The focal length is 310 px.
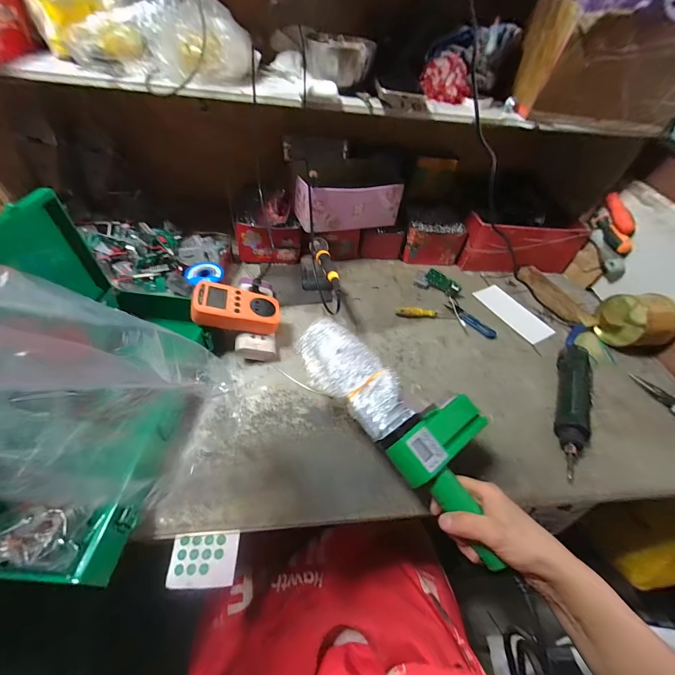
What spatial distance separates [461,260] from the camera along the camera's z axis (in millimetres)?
701

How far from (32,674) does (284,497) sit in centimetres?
99.2

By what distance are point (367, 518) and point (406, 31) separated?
0.758 metres

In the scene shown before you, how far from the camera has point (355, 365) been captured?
380 millimetres

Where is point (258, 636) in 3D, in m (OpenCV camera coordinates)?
(-0.105, 0.396, 0.406)

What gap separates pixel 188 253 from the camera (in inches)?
22.11

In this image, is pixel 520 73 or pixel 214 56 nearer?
pixel 214 56

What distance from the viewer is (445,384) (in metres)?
0.502

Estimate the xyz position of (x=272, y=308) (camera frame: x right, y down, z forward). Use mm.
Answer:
(-105, -47, 495)

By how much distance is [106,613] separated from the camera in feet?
2.678

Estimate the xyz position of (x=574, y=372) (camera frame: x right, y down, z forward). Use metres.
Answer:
(0.382, 0.057, 0.494)

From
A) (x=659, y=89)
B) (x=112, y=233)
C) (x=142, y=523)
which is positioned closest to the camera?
(x=142, y=523)

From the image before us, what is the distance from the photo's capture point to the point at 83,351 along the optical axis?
0.167 meters

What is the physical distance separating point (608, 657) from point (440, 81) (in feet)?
2.411

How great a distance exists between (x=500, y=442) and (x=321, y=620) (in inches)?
13.89

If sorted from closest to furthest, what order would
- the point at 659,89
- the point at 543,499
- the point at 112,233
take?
1. the point at 543,499
2. the point at 659,89
3. the point at 112,233

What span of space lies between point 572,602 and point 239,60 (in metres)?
0.741

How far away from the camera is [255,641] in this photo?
401mm

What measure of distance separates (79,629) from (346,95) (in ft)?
4.475

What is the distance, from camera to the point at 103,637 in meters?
0.795

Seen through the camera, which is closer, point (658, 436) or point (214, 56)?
point (214, 56)

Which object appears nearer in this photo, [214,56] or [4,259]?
[214,56]

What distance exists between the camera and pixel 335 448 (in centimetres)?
42.1
